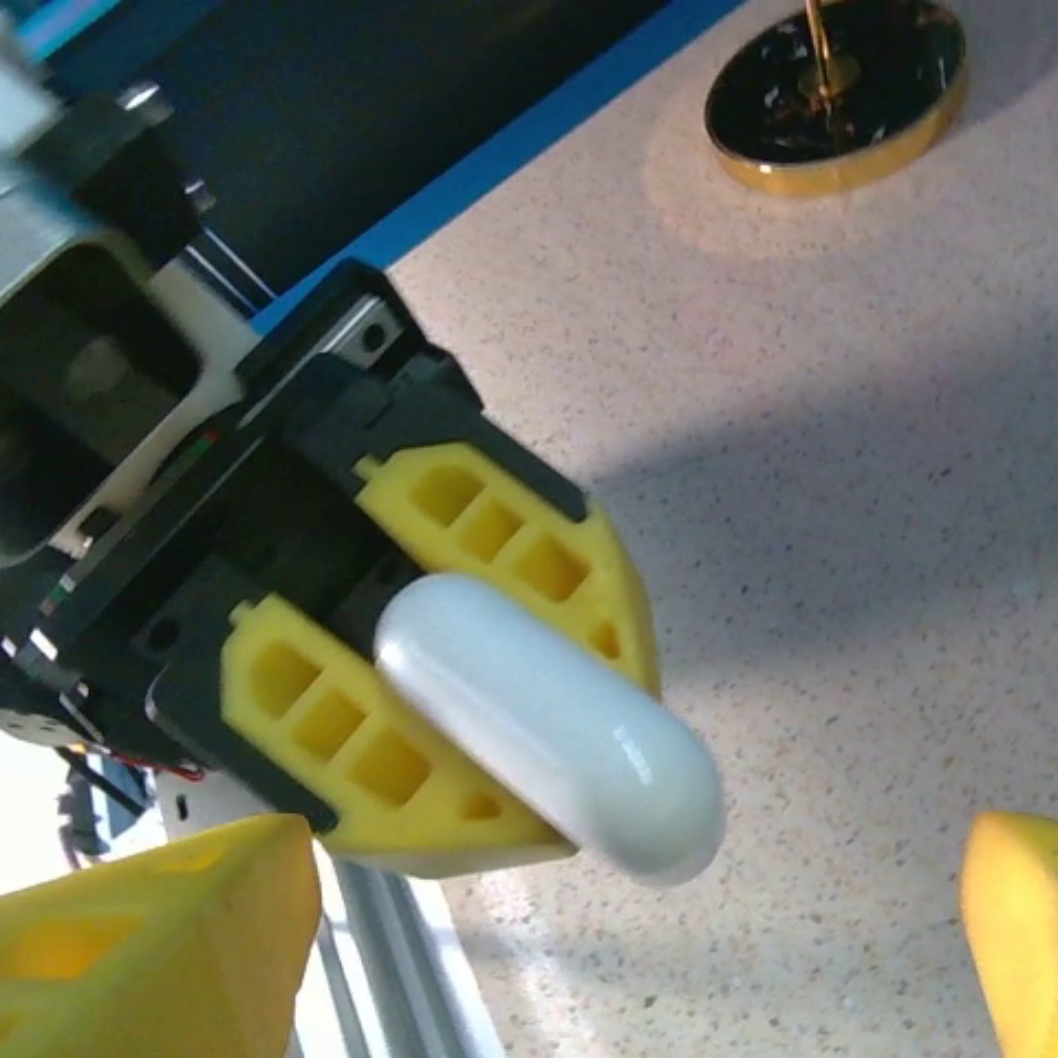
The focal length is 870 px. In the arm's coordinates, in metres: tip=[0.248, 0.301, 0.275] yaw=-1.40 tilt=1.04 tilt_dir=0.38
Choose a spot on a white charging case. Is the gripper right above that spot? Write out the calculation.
White charging case: at (552, 735)
Going straight down, the gripper lands at: (708, 897)
Gap right in the image ~ -0.014 m
Gap up in the image ~ 0.018 m
Image right, in the arm's axes = (cos(yaw), sin(yaw)) = (cos(-1.40), sin(-1.40)) = (0.170, -0.985)
Image up, in the arm's axes = (-sin(yaw), cos(yaw)) = (0.985, 0.170)
Move = gap right * image right + gap up * image up = -0.014 * (0.170, -0.985) + 0.018 * (0.985, 0.170) = (0.015, 0.017) m
New position = tip + move = (0.248, 0.301) + (0.015, 0.017) = (0.263, 0.318) m
Length of the move = sqrt(0.015**2 + 0.017**2) = 0.023 m
Lined up (within 0.02 m)? 0.023 >= 0.02, so no
